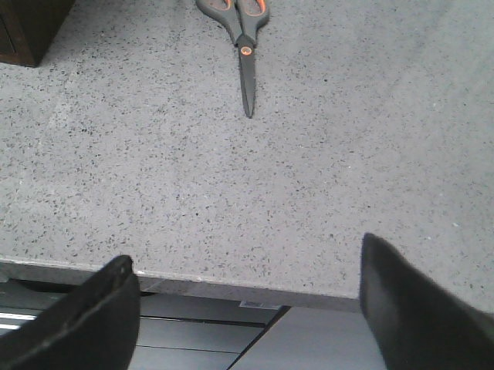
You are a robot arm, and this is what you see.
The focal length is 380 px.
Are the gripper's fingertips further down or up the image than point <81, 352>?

up

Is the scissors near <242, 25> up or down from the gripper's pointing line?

up

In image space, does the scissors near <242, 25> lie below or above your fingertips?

above

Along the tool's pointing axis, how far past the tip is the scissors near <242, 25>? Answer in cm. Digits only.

33.3

